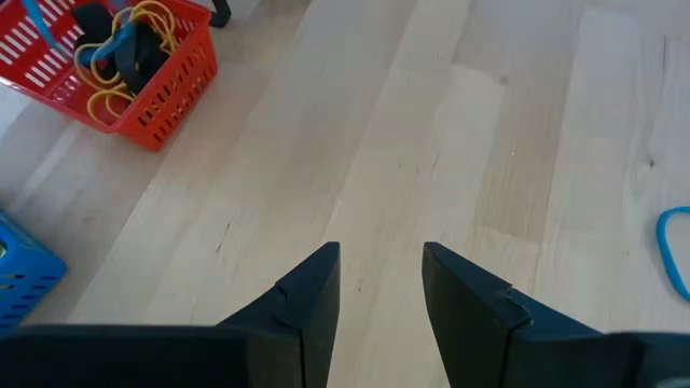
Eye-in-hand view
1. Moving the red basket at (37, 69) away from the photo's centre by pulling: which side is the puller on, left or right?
left
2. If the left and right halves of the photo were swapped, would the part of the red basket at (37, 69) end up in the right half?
yes
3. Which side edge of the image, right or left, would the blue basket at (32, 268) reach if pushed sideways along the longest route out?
right
